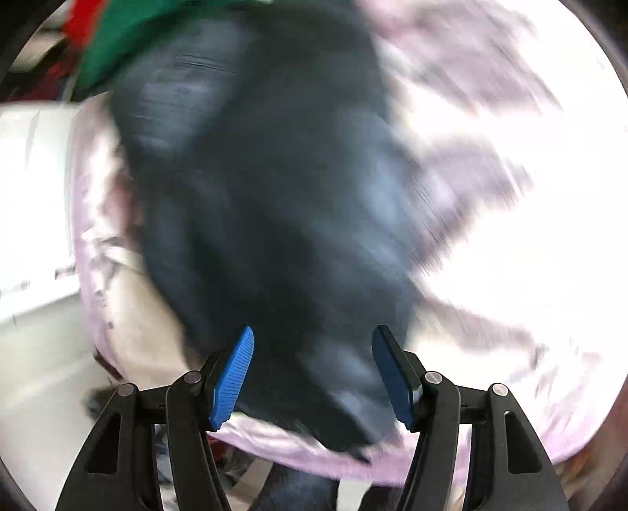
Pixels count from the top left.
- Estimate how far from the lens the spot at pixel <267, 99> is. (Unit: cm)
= 21.0
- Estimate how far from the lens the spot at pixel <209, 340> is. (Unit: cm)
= 30.5
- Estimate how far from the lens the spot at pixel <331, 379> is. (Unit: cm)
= 25.1
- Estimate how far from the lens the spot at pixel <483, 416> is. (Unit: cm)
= 4.9
